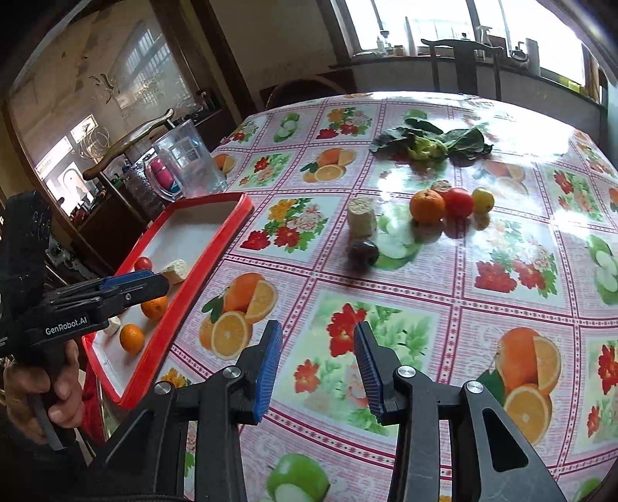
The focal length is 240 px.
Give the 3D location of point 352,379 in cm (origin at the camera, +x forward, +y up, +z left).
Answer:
(14.7, -7.7, -2.5)

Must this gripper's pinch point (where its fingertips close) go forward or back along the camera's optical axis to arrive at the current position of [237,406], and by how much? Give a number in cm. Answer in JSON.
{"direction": "back", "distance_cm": 6.4}

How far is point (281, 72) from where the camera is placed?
1.322 metres

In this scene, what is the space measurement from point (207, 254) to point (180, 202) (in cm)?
20.2

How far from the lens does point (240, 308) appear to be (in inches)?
8.39

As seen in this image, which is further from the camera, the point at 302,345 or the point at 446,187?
the point at 446,187

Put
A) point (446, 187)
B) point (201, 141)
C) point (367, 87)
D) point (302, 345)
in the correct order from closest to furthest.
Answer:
point (302, 345)
point (446, 187)
point (201, 141)
point (367, 87)

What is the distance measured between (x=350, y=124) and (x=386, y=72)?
1.221 meters

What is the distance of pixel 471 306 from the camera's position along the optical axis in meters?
0.150

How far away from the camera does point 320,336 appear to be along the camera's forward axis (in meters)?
0.174

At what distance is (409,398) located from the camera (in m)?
0.065

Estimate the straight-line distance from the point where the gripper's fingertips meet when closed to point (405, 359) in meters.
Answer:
0.068

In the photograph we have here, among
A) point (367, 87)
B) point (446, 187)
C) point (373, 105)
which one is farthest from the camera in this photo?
point (367, 87)

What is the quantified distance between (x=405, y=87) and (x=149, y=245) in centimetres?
152.2

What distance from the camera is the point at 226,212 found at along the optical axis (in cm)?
32.0

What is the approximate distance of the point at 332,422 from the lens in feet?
0.429

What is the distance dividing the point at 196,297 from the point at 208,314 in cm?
3.5

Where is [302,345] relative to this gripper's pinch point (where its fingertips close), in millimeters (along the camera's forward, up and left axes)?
(45, -24, 11)

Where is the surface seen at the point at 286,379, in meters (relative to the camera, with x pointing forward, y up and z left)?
(0.159, -0.083, 0.021)

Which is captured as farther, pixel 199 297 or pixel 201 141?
pixel 201 141

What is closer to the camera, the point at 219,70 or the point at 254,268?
the point at 254,268

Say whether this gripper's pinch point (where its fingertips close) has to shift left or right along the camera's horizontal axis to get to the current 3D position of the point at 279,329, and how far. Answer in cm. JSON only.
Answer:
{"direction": "left", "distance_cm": 1.9}

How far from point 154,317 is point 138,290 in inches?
4.22

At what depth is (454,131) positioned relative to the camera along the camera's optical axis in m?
0.266

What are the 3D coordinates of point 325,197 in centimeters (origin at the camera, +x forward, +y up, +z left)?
(28.2, 8.4, -1.4)

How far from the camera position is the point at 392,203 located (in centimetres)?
24.4

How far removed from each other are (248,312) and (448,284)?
17.4 centimetres
